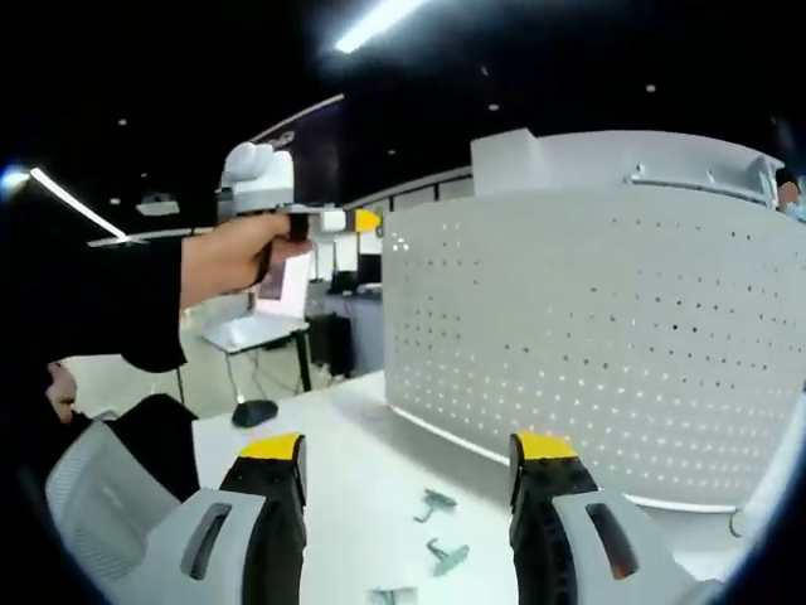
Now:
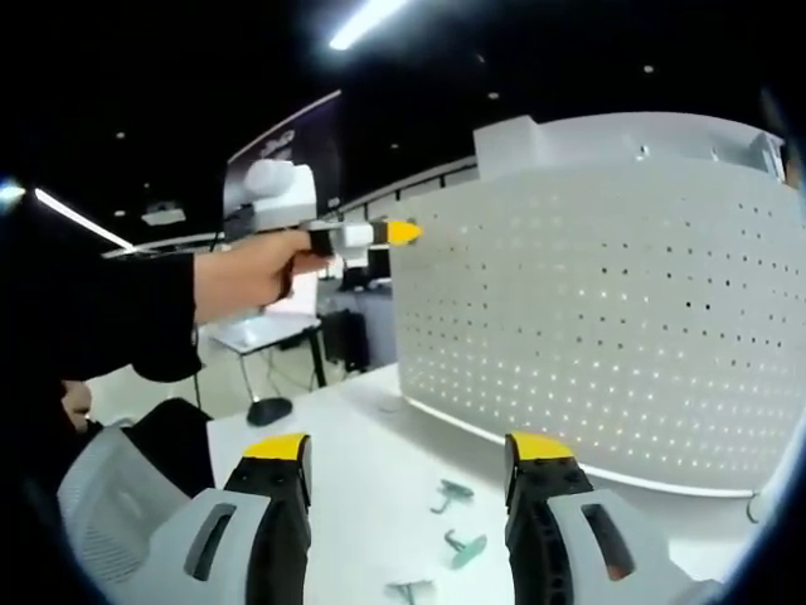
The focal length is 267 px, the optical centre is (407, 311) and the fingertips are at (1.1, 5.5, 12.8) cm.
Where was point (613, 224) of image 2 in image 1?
[603, 249]
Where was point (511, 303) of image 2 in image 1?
[500, 318]
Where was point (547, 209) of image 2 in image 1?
[540, 229]
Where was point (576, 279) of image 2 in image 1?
[564, 298]
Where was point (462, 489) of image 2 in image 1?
[445, 499]
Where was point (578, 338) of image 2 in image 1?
[565, 356]
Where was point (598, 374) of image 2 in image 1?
[583, 392]
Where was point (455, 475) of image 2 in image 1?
[439, 485]
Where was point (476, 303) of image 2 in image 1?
[465, 317]
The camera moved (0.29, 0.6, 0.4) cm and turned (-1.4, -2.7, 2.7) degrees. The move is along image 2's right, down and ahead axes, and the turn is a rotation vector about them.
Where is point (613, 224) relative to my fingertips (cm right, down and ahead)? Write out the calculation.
Match in image 1: (603, 249)
Lens distortion: too large to triangulate
Depth by eye ≈ 19.8 cm
Right of the camera ≈ 20.8 cm
Down from the camera ≈ -8.7 cm
From the fingertips = (right, down, depth) - fingertips = (20.8, -8.7, 19.8) - (1.1, 5.5, 12.8) = (19.7, -14.2, 7.0) cm
Between the fingers? no
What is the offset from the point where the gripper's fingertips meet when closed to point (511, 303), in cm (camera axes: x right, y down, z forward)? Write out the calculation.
Match in image 1: (500, 318)
Lens distortion: small
With the camera's turn undone = (500, 318) rotated by (1.4, 2.7, -2.7) degrees = (514, 307)
Parallax in y = 307 - 303 = 4 px, too small to triangulate
Depth by eye ≈ 30.9 cm
Right of the camera ≈ 12.8 cm
Down from the camera ≈ -1.0 cm
From the fingertips = (right, down, depth) - fingertips = (12.8, -1.0, 30.9) - (1.1, 5.5, 12.8) = (11.7, -6.5, 18.1) cm
Between the fingers? no
